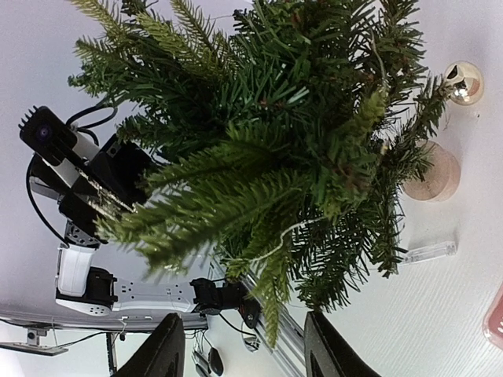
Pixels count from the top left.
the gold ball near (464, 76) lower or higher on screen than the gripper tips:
higher
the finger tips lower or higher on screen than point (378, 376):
higher
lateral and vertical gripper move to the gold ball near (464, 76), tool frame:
260 mm right / 106 mm up
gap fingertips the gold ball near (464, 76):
344 mm
